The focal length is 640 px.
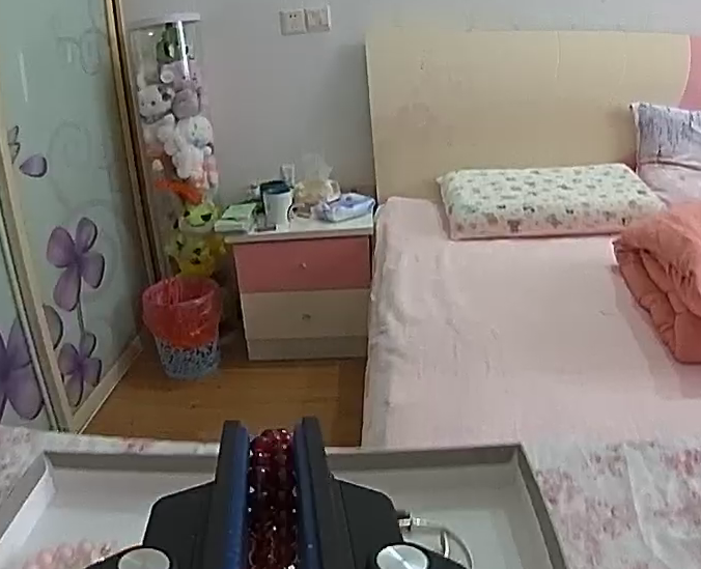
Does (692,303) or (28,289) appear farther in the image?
(28,289)

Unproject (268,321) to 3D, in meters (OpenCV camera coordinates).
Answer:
(-0.271, 0.123, 2.099)

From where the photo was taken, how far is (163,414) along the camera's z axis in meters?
1.858

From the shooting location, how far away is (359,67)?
2136 mm

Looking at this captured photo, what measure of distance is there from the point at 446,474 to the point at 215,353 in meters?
1.780

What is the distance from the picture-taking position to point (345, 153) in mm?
2243

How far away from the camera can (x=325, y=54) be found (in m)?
2.126

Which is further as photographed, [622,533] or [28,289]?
[28,289]

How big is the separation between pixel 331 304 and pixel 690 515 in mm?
1731

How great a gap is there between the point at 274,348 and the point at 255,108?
85.0 centimetres

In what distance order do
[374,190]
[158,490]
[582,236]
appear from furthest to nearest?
1. [374,190]
2. [582,236]
3. [158,490]

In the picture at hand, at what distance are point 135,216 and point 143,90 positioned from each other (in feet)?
1.629

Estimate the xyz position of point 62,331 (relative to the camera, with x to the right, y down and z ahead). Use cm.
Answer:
(-83.0, 13.8, 172.2)

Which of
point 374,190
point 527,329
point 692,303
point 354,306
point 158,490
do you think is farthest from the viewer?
point 374,190

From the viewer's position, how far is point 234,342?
223.4 cm

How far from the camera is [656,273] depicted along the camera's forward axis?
130.0 centimetres

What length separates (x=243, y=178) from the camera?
7.530 feet

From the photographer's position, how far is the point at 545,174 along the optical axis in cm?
197.6

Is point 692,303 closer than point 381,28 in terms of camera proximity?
Yes

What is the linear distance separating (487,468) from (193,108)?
1.888m

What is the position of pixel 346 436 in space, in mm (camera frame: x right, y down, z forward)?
(-5, 415, 1716)

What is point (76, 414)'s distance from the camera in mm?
1753

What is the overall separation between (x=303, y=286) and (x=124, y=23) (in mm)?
1170
